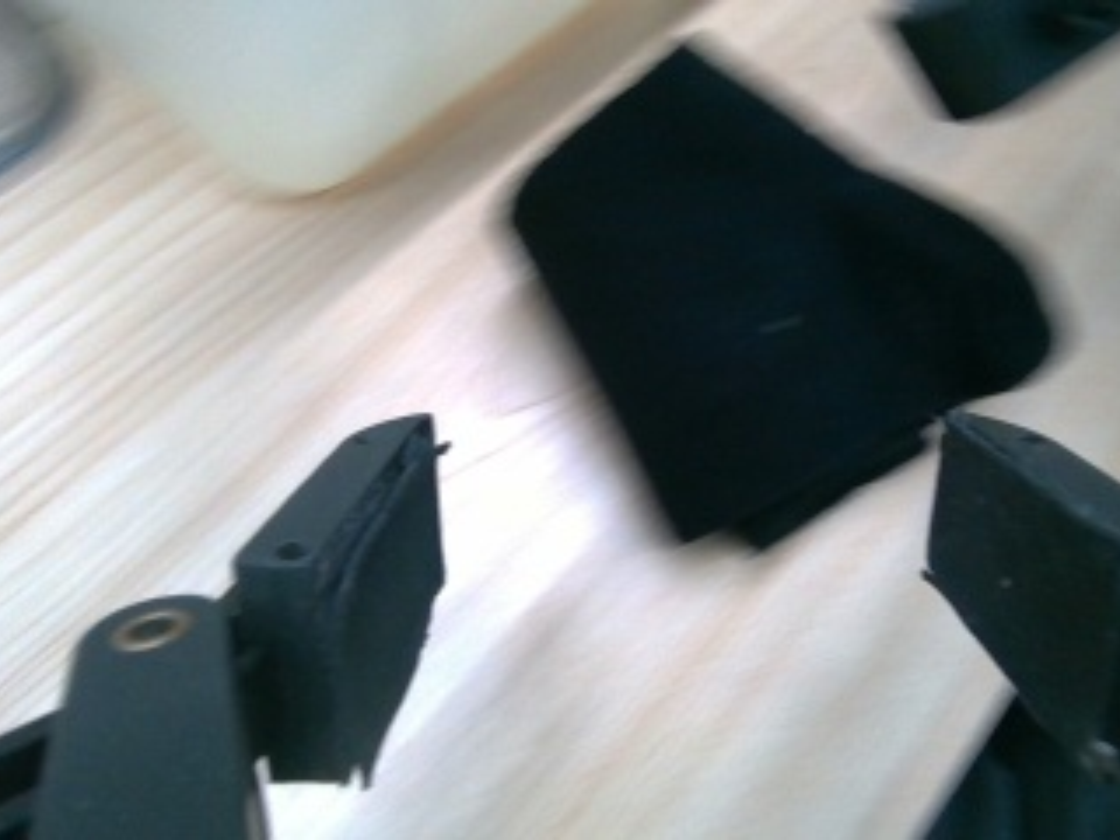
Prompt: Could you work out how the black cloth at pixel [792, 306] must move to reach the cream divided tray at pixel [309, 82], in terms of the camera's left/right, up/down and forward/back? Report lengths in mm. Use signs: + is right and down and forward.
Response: [-110, -47, -18]

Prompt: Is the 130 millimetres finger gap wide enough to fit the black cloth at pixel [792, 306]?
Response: yes

